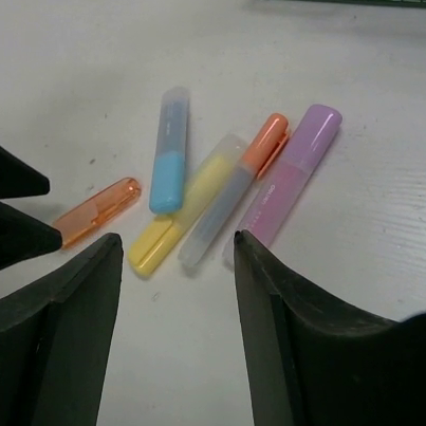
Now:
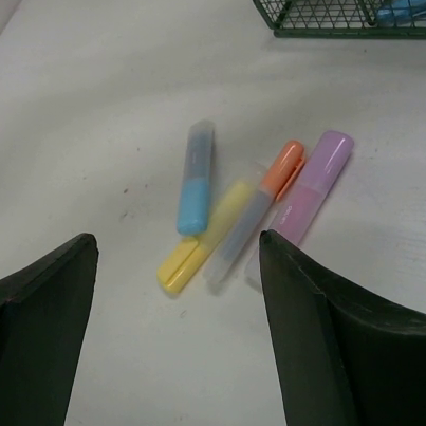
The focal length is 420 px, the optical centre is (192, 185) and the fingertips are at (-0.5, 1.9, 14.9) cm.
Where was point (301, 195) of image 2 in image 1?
[285, 173]
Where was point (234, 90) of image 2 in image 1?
[212, 54]
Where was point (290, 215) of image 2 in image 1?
[272, 194]
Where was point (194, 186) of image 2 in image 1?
[169, 161]
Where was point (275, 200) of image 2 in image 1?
[256, 177]
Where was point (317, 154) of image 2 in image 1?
[302, 130]
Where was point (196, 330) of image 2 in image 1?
[169, 314]
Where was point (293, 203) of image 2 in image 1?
[276, 182]
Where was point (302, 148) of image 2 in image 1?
[286, 122]
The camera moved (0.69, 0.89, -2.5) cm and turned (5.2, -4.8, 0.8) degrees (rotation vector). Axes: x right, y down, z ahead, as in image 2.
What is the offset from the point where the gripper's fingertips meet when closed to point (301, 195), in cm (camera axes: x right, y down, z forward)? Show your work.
Same point in image 1: (285, 173)
Lens distortion: small
Without the rotation = (285, 173) rotated by (-5.2, 4.8, -0.8) degrees = (323, 210)
Shift in x = 323 − 301 = 22 px
Pixels from centre = 323 − 192 = 131 px
Depth = (focal length × move right − pixels from centre × move ahead) / shift = (420 × 0.69 − 131 × (-2.5)) / 22 = (289.8 − (-327.5)) / 22 = 617.3 / 22 = 28.1 cm
Right of the camera = (x − centre x) × depth / focal length = (301 − 192) × 28.1 / 420 = 7.3 cm
Down from the camera = (y − centre y) × depth / focal length = (195 − 185) × 28.1 / 420 = 0.7 cm
From the fingertips = (right, down, depth) − fingertips = (7.3, 0.7, 28.1) − (-0.5, 1.9, 14.9) = (7.8, -1.2, 13.2) cm
Between the fingers? no
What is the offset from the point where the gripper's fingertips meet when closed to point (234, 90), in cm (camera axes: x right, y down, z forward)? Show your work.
Same point in image 1: (212, 54)
Lens distortion: small, but the shift is too small to rely on once the turn is undone
Estimated depth ≈ 38.9 cm
Right of the camera = (x − centre x) × depth / focal length = (234 − 192) × 38.9 / 420 = 3.9 cm
Down from the camera = (y − centre y) × depth / focal length = (90 − 185) × 38.9 / 420 = -8.8 cm
From the fingertips = (right, down, depth) − fingertips = (3.9, -8.8, 38.9) − (-0.5, 1.9, 14.9) = (4.4, -10.7, 24.0) cm
Between the fingers? no
